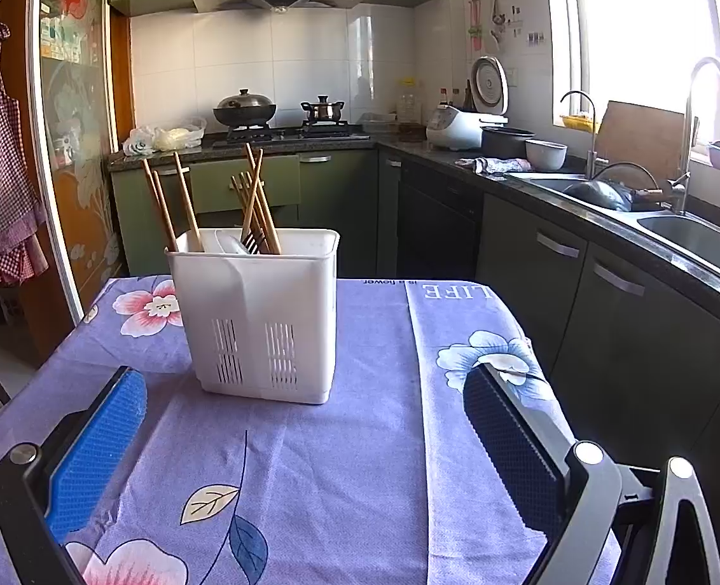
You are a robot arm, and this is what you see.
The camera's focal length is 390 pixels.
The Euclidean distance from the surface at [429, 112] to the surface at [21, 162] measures 2.09 meters.
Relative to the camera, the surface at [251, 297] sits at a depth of 0.31 meters.
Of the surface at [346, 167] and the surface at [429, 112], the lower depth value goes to the surface at [346, 167].
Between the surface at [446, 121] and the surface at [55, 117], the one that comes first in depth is the surface at [55, 117].
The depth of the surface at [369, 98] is 2.19 meters.
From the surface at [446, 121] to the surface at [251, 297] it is 1.37 meters.
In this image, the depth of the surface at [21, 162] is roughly 0.86 meters.
